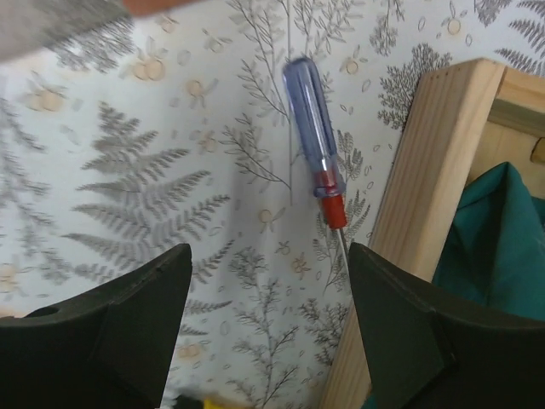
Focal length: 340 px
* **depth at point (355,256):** 13.8 cm.
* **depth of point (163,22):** 18.5 cm.
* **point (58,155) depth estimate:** 19.1 cm.
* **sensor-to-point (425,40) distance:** 20.9 cm.
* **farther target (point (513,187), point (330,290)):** Point (330,290).
